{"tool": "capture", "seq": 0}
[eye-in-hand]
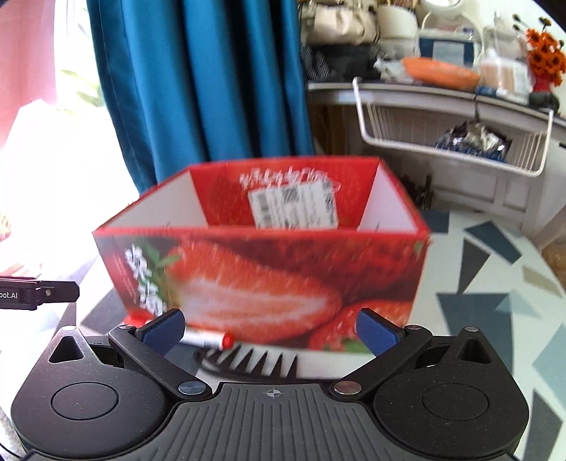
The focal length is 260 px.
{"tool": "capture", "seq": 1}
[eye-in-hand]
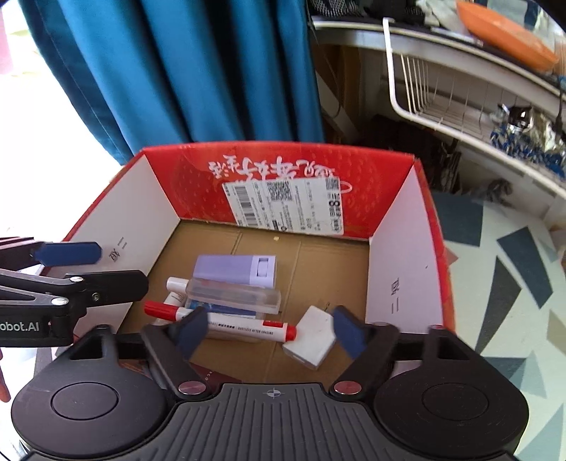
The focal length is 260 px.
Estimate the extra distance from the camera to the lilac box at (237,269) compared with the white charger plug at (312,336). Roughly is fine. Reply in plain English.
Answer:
Around 6 centimetres deeper.
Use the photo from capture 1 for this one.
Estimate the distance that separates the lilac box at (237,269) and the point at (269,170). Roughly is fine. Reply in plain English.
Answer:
10 centimetres
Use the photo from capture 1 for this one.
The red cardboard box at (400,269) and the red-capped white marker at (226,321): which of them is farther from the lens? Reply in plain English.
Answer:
The more distant is the red-capped white marker.
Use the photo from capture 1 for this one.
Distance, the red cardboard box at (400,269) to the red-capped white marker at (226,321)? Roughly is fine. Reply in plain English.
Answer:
Approximately 15 centimetres.
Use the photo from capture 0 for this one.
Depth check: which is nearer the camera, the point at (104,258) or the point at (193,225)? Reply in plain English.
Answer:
That would be the point at (104,258).
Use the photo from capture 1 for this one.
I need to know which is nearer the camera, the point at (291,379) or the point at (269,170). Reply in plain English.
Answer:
The point at (291,379) is in front.
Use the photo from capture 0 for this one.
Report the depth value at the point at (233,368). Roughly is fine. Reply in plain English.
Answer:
Close to 22 centimetres.
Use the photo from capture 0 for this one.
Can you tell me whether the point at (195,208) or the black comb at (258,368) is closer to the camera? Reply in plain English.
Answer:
Closer: the black comb at (258,368)
